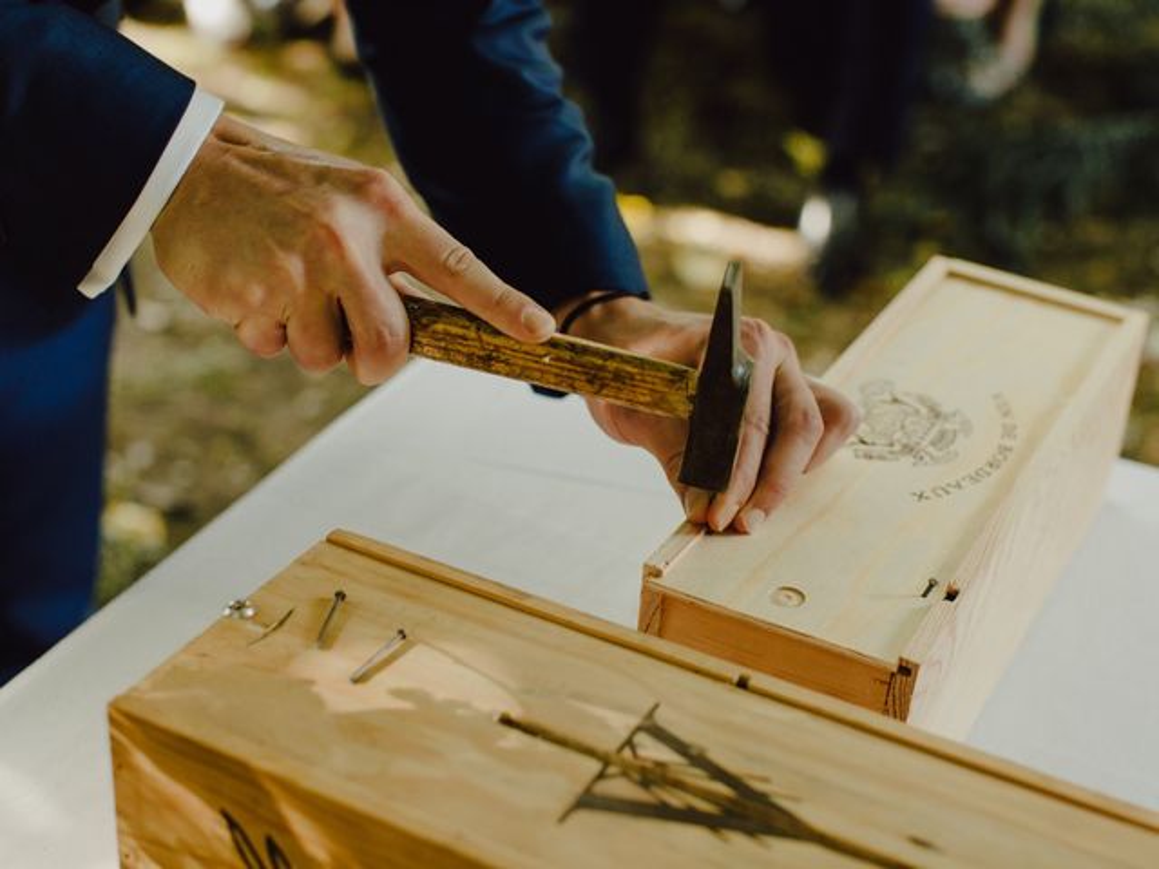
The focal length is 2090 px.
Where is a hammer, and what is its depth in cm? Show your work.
Pixel: (614, 375)
Edges: (411, 324), (741, 404)
Apparent size = sqrt((741 - 411)^2 + (404 - 324)^2) = 340 px
Physical size: about 12.5 cm
Distance = focal length * physical size / apparent size = 2090 * 12.5 / 340 = 76.8 cm
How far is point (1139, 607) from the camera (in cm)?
90.7
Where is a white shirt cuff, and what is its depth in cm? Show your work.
Pixel: (154, 192)
Edges: (89, 297), (214, 96)
Apparent size = sqrt((214 - 89)^2 + (297 - 96)^2) = 237 px
Physical size: about 8.7 cm
Distance = focal length * physical size / apparent size = 2090 * 8.7 / 237 = 76.7 cm
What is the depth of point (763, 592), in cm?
75.6
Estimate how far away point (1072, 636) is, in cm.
88.9
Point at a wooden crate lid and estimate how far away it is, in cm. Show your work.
Pixel: (913, 460)
Edges: (757, 620), (1072, 294)
Apparent size = sqrt((1072 - 757)^2 + (620 - 294)^2) = 453 px
Physical size: about 18.5 cm
Distance = focal length * physical size / apparent size = 2090 * 18.5 / 453 = 85.4 cm
